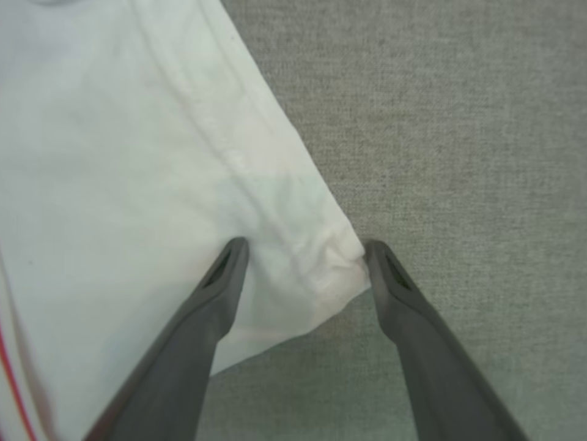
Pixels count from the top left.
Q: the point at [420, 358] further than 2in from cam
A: Yep.
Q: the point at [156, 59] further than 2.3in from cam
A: Yep.
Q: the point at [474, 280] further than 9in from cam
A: Nope.
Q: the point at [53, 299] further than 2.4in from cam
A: Yep.
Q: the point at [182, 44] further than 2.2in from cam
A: Yep.
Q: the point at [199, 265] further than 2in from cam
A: Yep.
